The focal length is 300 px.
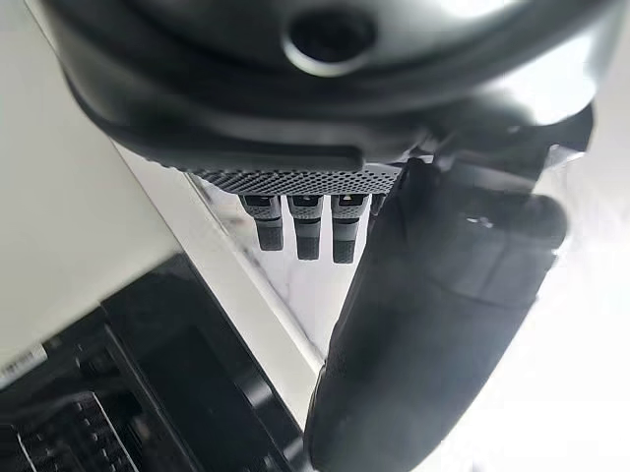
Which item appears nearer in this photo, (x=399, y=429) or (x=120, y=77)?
(x=120, y=77)

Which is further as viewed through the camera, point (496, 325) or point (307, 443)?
point (307, 443)

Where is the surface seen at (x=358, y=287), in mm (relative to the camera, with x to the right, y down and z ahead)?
(7, 10, 76)

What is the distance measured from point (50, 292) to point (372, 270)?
41.4 cm

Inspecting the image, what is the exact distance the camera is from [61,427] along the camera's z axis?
11.92 inches

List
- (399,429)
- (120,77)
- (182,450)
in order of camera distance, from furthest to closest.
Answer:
1. (182,450)
2. (399,429)
3. (120,77)

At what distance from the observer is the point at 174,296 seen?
326 millimetres

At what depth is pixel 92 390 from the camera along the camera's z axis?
31.0 cm

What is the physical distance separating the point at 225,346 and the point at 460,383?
295 mm

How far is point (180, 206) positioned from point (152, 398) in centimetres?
20.5

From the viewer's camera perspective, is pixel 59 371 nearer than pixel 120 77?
No

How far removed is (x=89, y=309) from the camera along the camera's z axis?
0.32m

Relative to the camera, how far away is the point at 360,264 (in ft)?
0.25

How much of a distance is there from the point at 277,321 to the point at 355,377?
9.44 inches

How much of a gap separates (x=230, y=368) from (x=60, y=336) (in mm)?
185

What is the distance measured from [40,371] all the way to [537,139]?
0.45 m

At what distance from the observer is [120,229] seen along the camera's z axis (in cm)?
34.2

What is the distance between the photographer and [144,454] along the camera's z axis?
0.992ft

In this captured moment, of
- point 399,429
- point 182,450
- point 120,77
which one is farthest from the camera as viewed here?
point 182,450

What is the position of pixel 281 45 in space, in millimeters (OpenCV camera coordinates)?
(-7, -30, 44)

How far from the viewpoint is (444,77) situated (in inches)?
1.90

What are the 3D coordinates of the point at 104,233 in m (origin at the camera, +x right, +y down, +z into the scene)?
(-0.258, -0.017, 0.341)

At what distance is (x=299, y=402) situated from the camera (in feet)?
0.99
